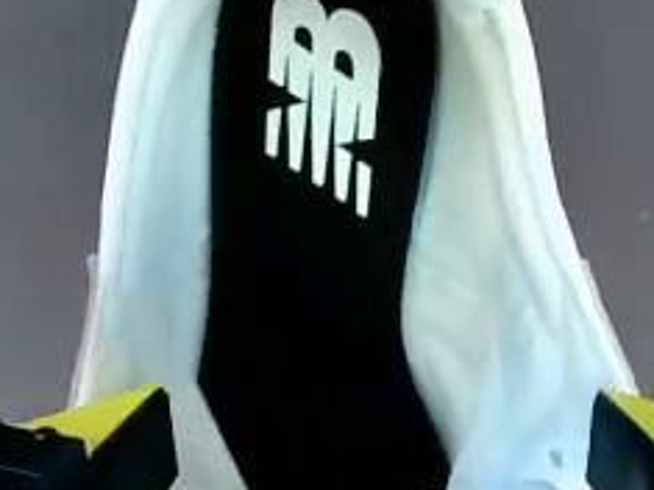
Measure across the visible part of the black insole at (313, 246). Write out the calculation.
Real span ≈ 5.6 cm
Edges: (210, 248), (407, 245)
Span in the image = √((407 − 210)² + (248 − 245)²) = 197 px
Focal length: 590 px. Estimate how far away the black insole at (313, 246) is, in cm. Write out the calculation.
Distance from the camera = focal length × real span ÷ span in the image = 590 × 5.6 ÷ 197 = 16.8 cm
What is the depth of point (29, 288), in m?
0.199
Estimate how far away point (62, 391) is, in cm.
20.8
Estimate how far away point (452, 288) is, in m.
0.155
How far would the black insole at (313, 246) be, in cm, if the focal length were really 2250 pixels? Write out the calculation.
Distance from the camera = focal length × real span ÷ span in the image = 2250 × 5.6 ÷ 197 = 64.0 cm
